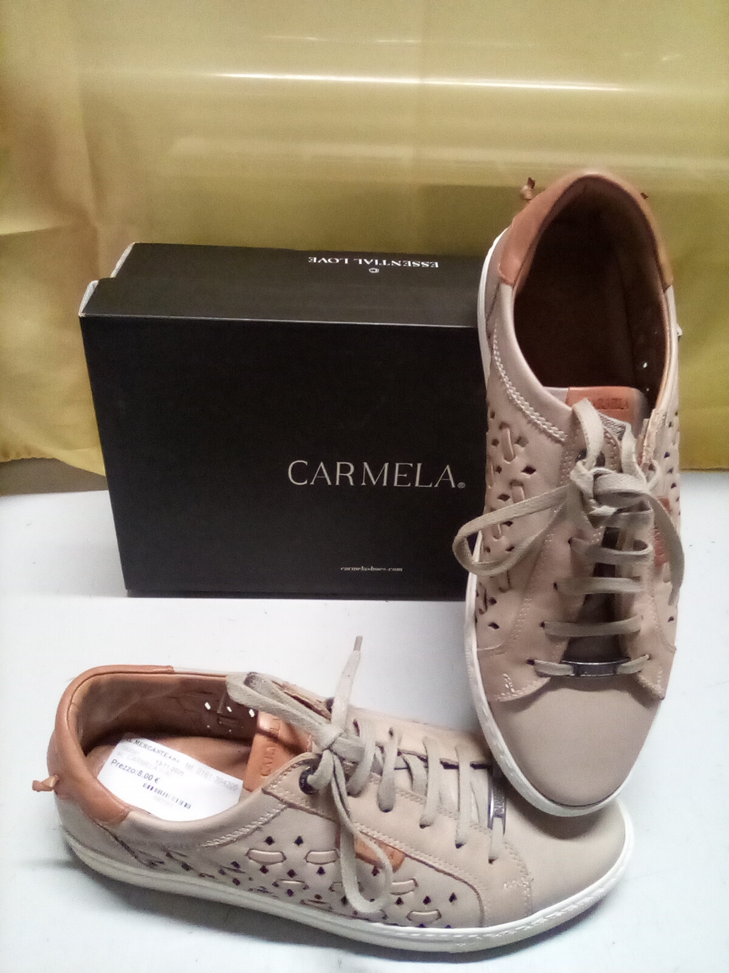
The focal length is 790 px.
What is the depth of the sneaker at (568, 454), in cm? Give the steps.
Edges: (563, 177), (576, 815)
Physical span across the view ≈ 27.9 cm
Apparent span = sqrt((576 - 563)^2 + (815 - 177)^2) = 638 px
Distance = focal length * physical span / apparent span = 790 * 27.9 / 638 = 34.5 cm
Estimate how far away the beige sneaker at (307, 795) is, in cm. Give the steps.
Edges: (55, 713), (629, 855)
Physical span across the view ≈ 27.1 cm
Apparent span = sqrt((629 - 55)^2 + (855 - 713)^2) = 591 px
Distance = focal length * physical span / apparent span = 790 * 27.1 / 591 = 36.2 cm
